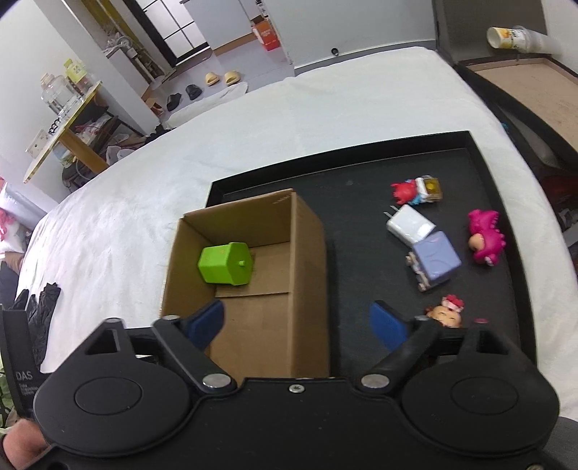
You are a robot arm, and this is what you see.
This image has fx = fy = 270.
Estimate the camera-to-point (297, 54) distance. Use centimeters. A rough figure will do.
133
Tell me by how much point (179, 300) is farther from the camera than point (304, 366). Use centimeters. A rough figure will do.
8
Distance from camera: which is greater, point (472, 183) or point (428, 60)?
point (428, 60)
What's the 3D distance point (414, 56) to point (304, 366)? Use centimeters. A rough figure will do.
64
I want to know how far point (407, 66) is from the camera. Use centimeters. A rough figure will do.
46
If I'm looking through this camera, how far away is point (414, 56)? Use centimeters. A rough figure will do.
47
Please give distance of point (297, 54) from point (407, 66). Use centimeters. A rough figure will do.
115
